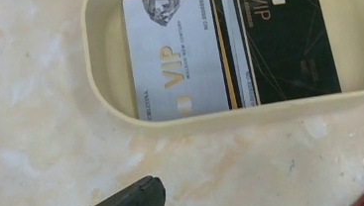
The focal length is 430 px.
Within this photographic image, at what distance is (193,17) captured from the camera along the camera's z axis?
283mm

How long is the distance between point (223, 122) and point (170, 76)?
0.043 m

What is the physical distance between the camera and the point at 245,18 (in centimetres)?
28.2

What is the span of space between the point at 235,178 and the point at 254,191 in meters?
0.014

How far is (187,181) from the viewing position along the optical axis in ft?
0.884

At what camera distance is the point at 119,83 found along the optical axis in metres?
0.288

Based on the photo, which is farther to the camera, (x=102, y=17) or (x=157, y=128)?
(x=102, y=17)

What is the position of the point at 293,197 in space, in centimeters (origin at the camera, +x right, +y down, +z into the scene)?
(7.0, 6.0, 26.0)

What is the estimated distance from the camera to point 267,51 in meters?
0.275

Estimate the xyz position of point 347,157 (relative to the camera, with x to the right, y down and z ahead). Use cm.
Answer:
(10.7, 3.5, 26.3)

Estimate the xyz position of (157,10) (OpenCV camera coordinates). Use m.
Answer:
(-0.013, -0.058, 0.286)

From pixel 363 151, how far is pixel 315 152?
1.30 inches

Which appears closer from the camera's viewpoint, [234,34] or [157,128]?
[157,128]

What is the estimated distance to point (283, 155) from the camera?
0.268 metres

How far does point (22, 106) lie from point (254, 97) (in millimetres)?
142

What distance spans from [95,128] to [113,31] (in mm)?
63

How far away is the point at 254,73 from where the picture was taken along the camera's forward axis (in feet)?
0.891

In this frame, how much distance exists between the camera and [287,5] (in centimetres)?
28.2

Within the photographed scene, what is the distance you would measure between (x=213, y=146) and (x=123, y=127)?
0.057 metres

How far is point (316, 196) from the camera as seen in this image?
259mm
